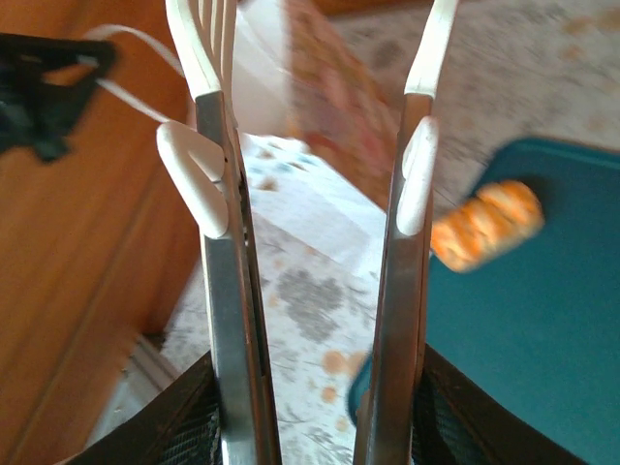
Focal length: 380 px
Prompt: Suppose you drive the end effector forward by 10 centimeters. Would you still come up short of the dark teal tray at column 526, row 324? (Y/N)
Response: Y

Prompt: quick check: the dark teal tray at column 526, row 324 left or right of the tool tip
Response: right

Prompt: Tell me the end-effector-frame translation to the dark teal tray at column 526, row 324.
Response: right by 20.6 centimeters / down by 16.8 centimeters / forward by 21.5 centimeters

